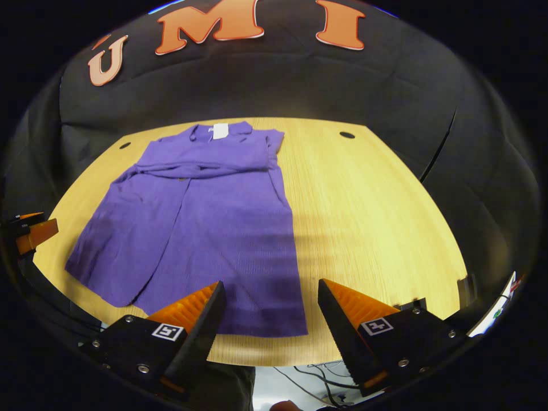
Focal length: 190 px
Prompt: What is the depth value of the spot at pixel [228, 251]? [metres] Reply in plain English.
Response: The spot at pixel [228, 251] lies at roughly 0.221 metres from the camera.

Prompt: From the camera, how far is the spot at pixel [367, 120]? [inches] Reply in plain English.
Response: The spot at pixel [367, 120] lies at roughly 23.4 inches from the camera.

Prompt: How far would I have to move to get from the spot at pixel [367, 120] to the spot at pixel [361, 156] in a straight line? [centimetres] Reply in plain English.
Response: Between the spot at pixel [367, 120] and the spot at pixel [361, 156], the distance is 31.9 centimetres.

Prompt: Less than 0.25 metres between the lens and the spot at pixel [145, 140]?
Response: no

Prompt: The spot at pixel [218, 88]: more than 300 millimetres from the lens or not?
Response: yes

